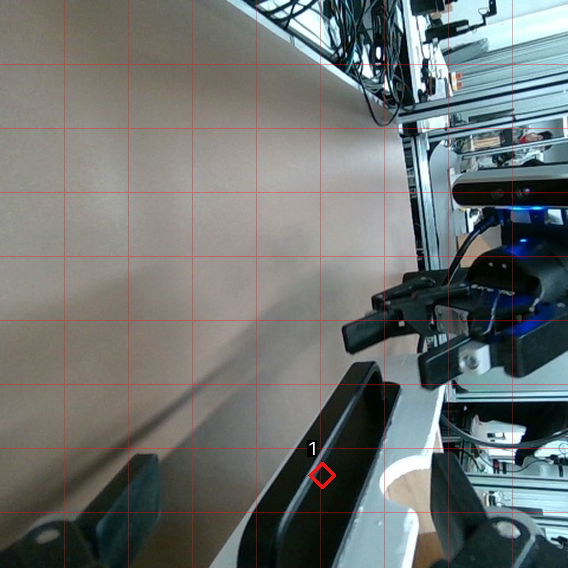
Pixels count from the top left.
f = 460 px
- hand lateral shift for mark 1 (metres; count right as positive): 0.01
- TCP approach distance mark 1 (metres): 0.04
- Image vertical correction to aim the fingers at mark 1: down
